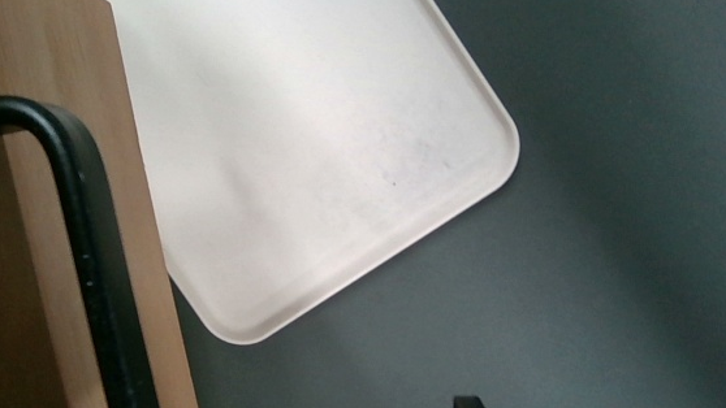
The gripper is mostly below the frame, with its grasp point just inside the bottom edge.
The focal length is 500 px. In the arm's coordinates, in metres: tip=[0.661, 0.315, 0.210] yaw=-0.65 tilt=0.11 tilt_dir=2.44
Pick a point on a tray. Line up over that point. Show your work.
Tray: at (320, 122)
Going straight down, the gripper lands at: (352, 268)
Error right in the picture ~ -0.021 m
Error up in the picture ~ 0.107 m
Picture right, in the arm's axes = (cos(yaw), sin(yaw)) = (cos(-0.65), sin(-0.65)) = (0.796, -0.605)
Picture up, in the arm's axes = (-sin(yaw), cos(yaw)) = (0.605, 0.796)
Move = error right * picture right + error up * picture up = -0.021 * (0.796, -0.605) + 0.107 * (0.605, 0.796) = (0.048, 0.098) m
Target = tip + move = (0.661, 0.315) + (0.048, 0.098) = (0.709, 0.413) m
Length of the move = sqrt(0.048**2 + 0.098**2) = 0.109 m
Lined up before moving (within 0.02 m)? 0.109 >= 0.02, so no
